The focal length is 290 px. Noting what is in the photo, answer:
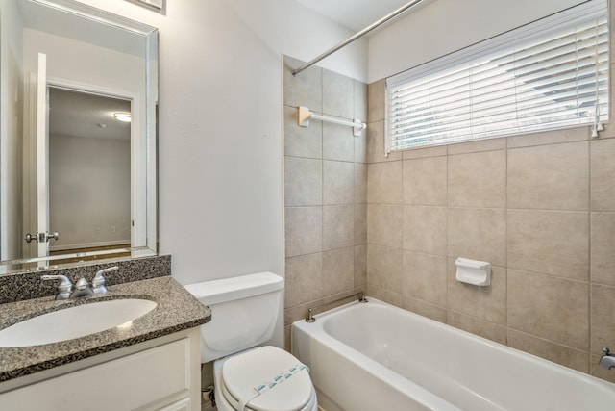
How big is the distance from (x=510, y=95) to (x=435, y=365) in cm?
167

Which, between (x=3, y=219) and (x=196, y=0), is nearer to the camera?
(x=3, y=219)

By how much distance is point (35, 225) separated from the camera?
3.87 ft

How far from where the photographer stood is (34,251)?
1171 mm

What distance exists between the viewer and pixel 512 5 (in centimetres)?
156

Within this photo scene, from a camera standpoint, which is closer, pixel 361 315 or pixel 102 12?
pixel 102 12

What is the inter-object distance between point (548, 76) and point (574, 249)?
89 centimetres

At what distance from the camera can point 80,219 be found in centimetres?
125

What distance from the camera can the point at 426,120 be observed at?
202 centimetres

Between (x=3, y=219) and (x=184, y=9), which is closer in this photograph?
(x=3, y=219)

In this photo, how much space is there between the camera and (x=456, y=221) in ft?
6.00

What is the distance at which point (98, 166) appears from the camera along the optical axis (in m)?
1.27

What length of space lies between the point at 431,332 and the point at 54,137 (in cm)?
227

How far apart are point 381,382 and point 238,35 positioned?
6.36ft

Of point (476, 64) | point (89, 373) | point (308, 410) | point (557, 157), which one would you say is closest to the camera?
point (89, 373)

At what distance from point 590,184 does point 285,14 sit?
6.22ft

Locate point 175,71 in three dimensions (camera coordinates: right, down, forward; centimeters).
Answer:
(-65, -66, 143)

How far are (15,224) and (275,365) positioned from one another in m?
1.22

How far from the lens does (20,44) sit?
114 centimetres

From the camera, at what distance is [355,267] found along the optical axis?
2281mm

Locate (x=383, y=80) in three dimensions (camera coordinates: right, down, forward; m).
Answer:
(0.59, -0.97, 2.24)

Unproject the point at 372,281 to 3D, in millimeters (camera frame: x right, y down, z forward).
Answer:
(526, 616, 2346)

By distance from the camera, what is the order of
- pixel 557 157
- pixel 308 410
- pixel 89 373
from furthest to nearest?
pixel 557 157 → pixel 308 410 → pixel 89 373
